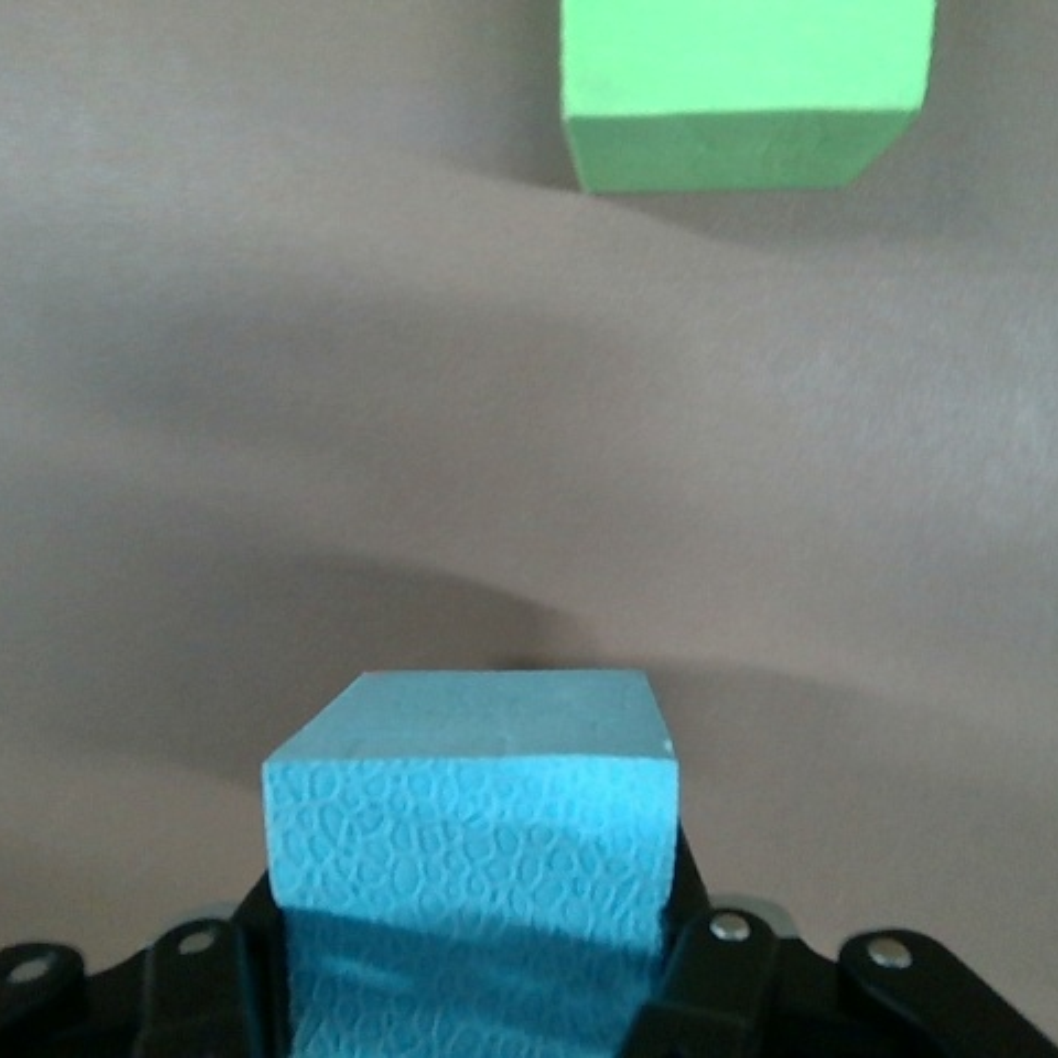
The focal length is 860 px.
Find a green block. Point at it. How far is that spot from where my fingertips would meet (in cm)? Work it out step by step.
Where the fingertips would meet: at (491, 843), depth ≈ 16.4 cm
Green block: at (686, 93), depth ≈ 13.3 cm
Ahead = object depth - fingertip depth = 13.3 - 16.4 = -3.1 cm
Right of the fingertips ≈ 3.3 cm
Down from the fingertips ≈ -12.9 cm
Straight-line distance = √(ahead² + right² + down²) = √((-3.1)² + 3.3² + (-12.9)²) = 13.7 cm
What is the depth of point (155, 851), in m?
0.239
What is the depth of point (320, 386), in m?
0.211
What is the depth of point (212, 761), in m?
0.232
